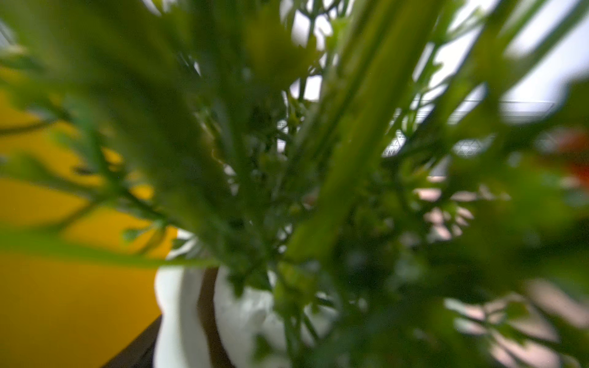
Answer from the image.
Between point (252, 296) and point (330, 349), the one more in the foreground is point (330, 349).
Looking through the camera, point (480, 147) is about 5.5 centimeters away.
Point (350, 353) is at a depth of 6.4 centimeters.
From the viewpoint of this photo, point (352, 317) is 6.9 centimeters away.
Point (359, 312) sits 7.0 centimeters from the camera.
